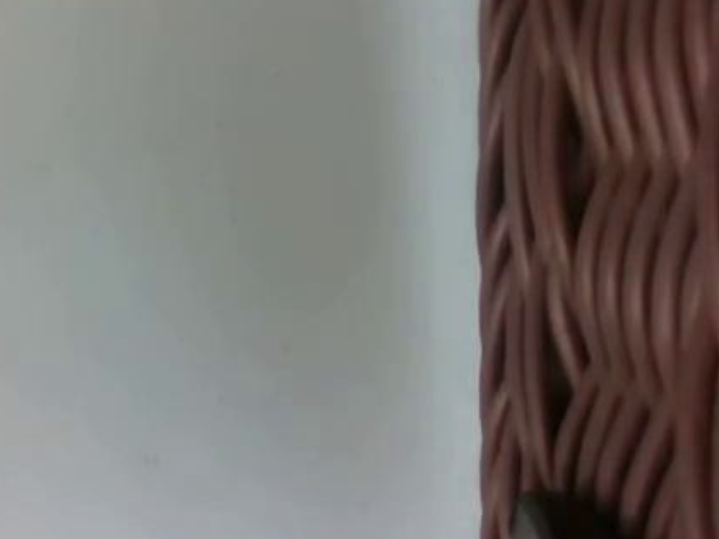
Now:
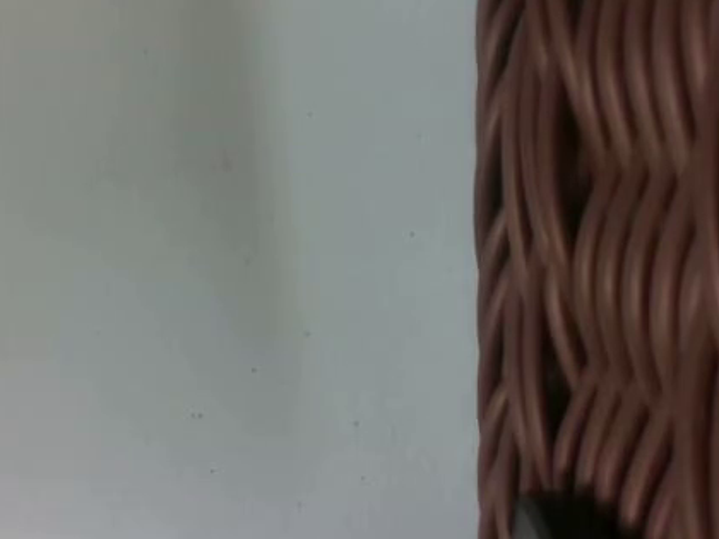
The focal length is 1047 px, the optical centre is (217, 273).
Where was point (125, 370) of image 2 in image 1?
[59, 415]
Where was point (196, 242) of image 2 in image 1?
[143, 242]
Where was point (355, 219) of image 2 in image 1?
[346, 199]
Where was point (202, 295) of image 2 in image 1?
[155, 310]
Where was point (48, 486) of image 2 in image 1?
out of view
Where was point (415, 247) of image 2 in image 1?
[421, 227]
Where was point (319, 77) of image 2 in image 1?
[294, 19]
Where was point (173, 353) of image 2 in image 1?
[121, 387]
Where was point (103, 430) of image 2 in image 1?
[33, 495]
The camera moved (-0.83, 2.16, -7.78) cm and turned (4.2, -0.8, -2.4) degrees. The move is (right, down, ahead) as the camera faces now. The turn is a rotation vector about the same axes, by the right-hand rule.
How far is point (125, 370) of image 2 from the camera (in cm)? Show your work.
Same point in image 1: (59, 415)
Lens distortion: small
With the camera's turn undone = (59, 415) rotated by (-4.2, 0.8, 2.4) degrees = (65, 487)
Parallax in y = 487 - 370 = 117 px
Pixels from centre = 487 - 273 = 214 px
Depth = (focal length * move down - pixels from centre * move ahead) / parallax = (1047 * 2.16 - 214 * (-7.78)) / 117 = (2261.52 - (-1664.92)) / 117 = 3926.44 / 117 = 33.6 cm
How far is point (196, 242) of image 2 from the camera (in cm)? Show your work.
Same point in image 1: (143, 242)
Lens distortion: small
With the camera's turn undone = (143, 242) rotated by (-4.2, 0.8, 2.4) degrees = (157, 316)
Parallax in y = 316 - 242 = 74 px
Pixels from centre = 316 - 273 = 43 px
Depth = (focal length * move down - pixels from centre * move ahead) / parallax = (1047 * 2.16 - 43 * (-7.78)) / 74 = (2261.52 - (-334.54)) / 74 = 2596.06 / 74 = 35.1 cm
